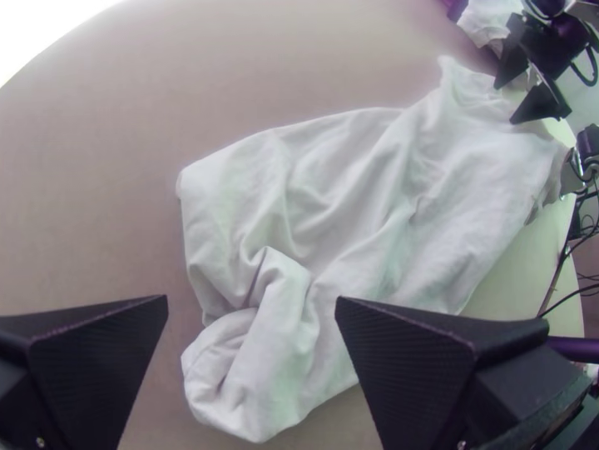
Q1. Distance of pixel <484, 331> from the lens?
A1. Maybe 53 mm.

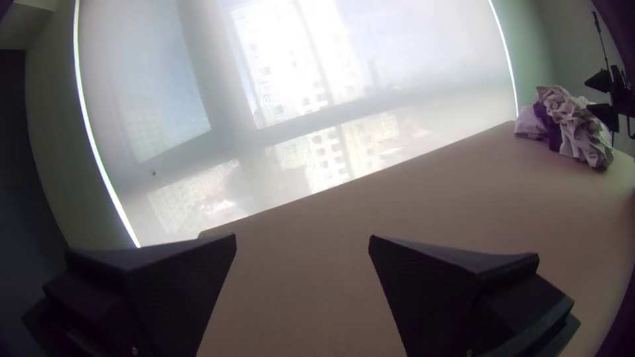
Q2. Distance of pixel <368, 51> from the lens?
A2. Maybe 626 mm.

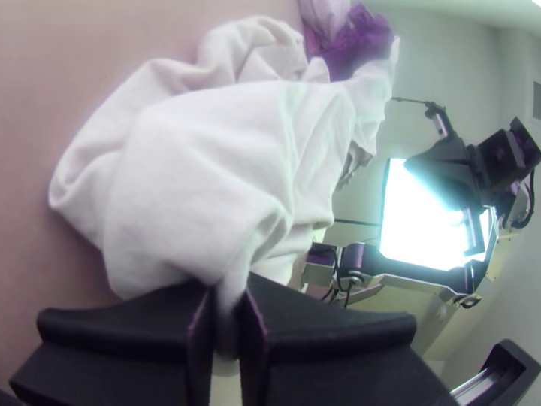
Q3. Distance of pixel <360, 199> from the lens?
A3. Maybe 1867 mm.

